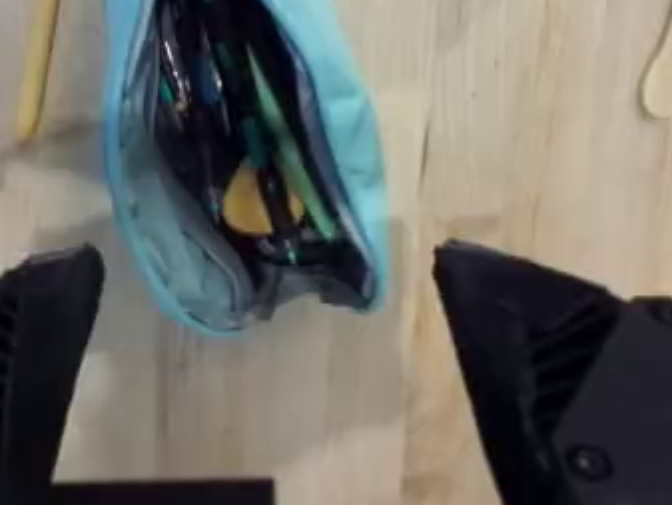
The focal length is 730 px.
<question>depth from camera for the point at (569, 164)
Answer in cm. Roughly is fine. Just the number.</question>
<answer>40</answer>
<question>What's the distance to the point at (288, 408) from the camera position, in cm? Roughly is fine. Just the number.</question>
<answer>40</answer>
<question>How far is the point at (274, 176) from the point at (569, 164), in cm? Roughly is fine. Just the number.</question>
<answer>17</answer>
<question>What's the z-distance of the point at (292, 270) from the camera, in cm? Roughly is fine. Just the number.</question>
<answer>35</answer>
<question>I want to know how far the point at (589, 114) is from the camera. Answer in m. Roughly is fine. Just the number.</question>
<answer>0.40</answer>
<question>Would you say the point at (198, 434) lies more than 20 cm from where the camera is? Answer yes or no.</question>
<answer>Yes.</answer>
